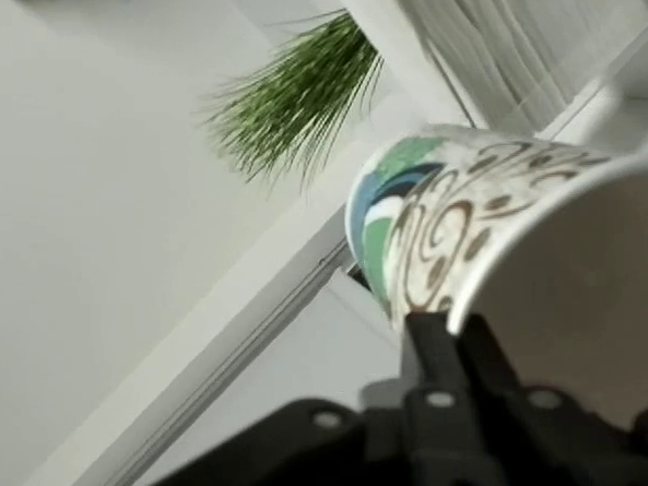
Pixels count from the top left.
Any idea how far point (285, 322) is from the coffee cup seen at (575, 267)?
1.02 m
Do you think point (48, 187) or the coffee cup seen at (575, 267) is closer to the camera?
the coffee cup seen at (575, 267)
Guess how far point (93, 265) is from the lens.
1.33 m
